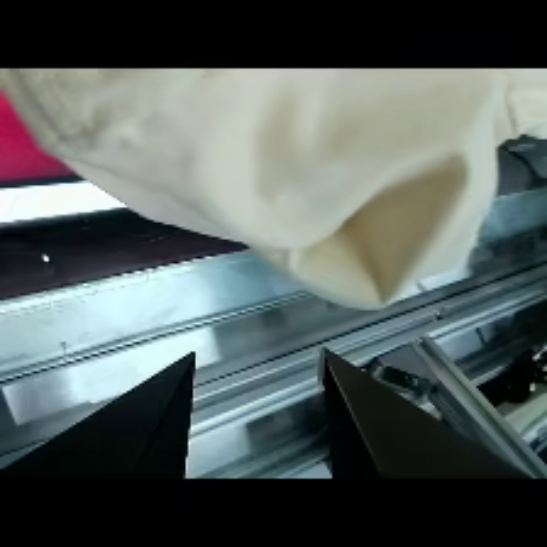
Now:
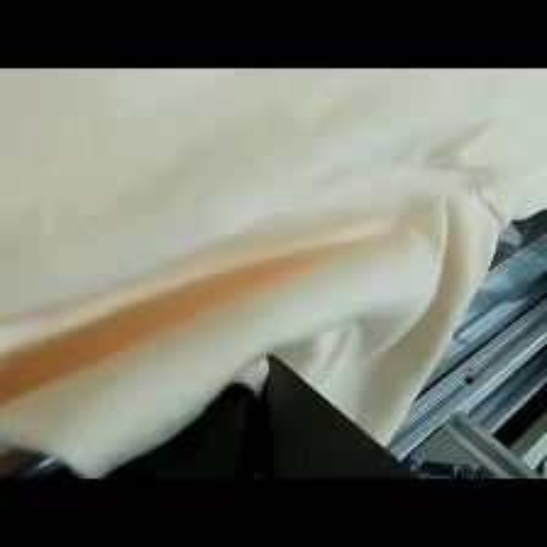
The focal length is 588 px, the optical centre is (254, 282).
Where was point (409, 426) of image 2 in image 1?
[380, 337]
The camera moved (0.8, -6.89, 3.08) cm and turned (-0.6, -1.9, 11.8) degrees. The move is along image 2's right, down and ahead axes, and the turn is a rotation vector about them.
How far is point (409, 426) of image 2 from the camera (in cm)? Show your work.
In image 1: (380, 337)
Lens distortion: small
Corrected for the turn = (380, 337) rotated by (0.6, 1.9, -11.8) degrees = (408, 302)
Disparity in y = 302 - 426 = -124 px
Pixels from centre = 302 - 282 = 20 px
Depth = (focal length · move down - pixels from centre · move ahead) / disparity = (588 · (-6.89) - 20 · 3.08) / (-124) = (-4051.32 - 61.6) / (-124) = -4112.92 / (-124) = 33.2 cm
